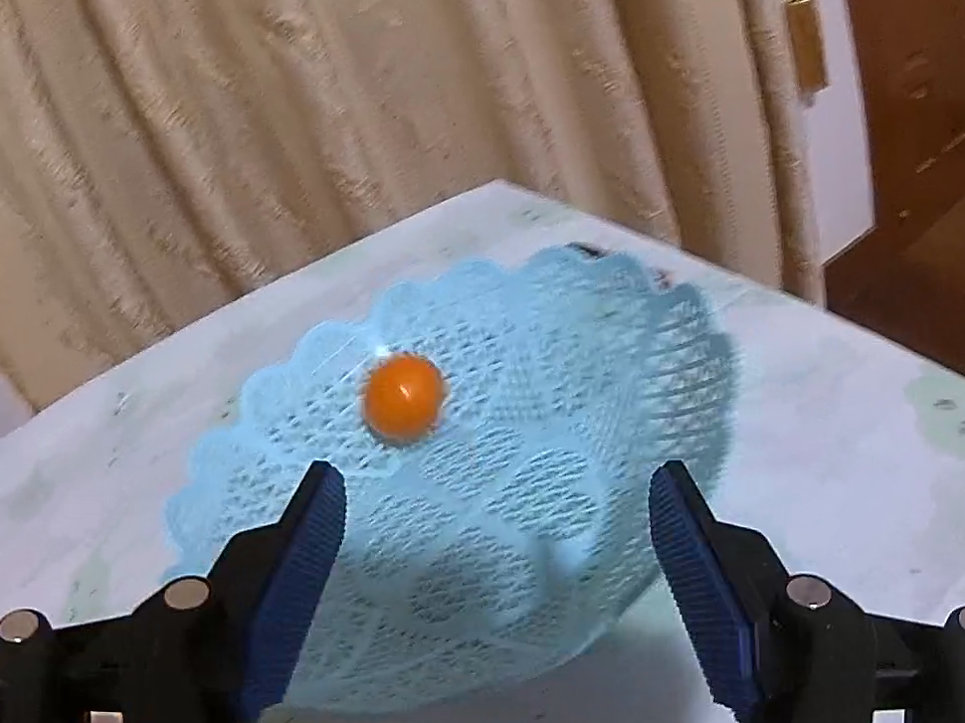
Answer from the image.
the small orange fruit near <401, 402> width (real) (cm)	3.5
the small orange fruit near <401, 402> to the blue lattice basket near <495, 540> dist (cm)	7.6
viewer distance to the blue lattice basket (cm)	21.6
